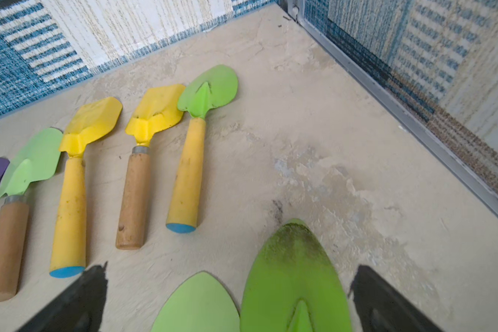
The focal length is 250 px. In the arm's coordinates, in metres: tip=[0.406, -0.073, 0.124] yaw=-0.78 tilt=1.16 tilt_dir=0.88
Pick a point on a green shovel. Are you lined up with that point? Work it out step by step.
Green shovel: pixel (297, 307)
Where the gripper would land if lowered straight down: (257, 314)
Offset right in the picture ≈ 0.025 m
Offset up in the picture ≈ 0.003 m
Picture right, in the arm's axes = (cos(yaw), sin(yaw)) = (cos(-0.78), sin(-0.78)) = (0.711, -0.703)
Picture up, in the arm's axes = (-sin(yaw), cos(yaw)) = (0.703, 0.711)
Move = offset right × picture right + offset up × picture up = 0.025 × (0.711, -0.703) + 0.003 × (0.703, 0.711) = (0.020, -0.015) m
New position = tip + move = (0.406, -0.073) + (0.020, -0.015) = (0.426, -0.088) m
Length of the move = √(0.020² + (-0.015)²) = 0.025 m
Lined up (within 0.02 m)? 0.025 ≥ 0.02, so no
